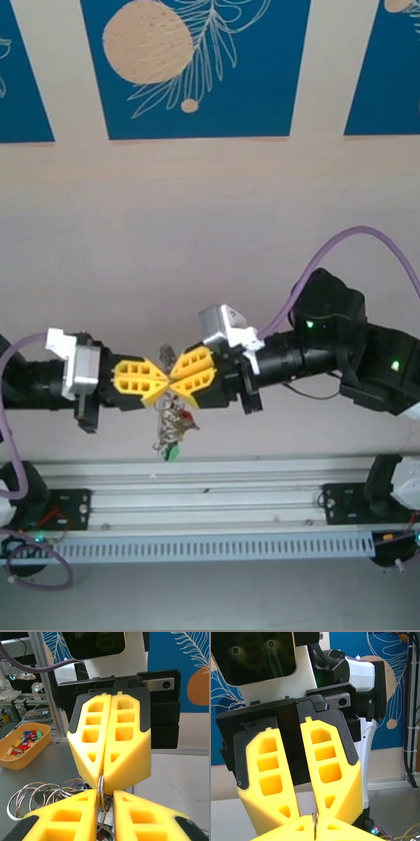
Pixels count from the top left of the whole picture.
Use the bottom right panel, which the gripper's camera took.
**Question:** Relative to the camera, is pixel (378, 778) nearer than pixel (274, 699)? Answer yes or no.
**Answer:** No.

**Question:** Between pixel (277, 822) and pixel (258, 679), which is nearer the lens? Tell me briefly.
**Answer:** It's pixel (277, 822).

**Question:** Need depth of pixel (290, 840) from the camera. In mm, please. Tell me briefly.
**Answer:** Pixel (290, 840) sits about 71 mm away.

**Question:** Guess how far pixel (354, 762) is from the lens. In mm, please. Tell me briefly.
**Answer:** It's 112 mm away.

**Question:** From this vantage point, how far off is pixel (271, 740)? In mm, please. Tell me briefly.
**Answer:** Depth: 126 mm.

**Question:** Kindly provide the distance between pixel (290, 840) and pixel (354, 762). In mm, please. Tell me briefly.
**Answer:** It's about 53 mm.

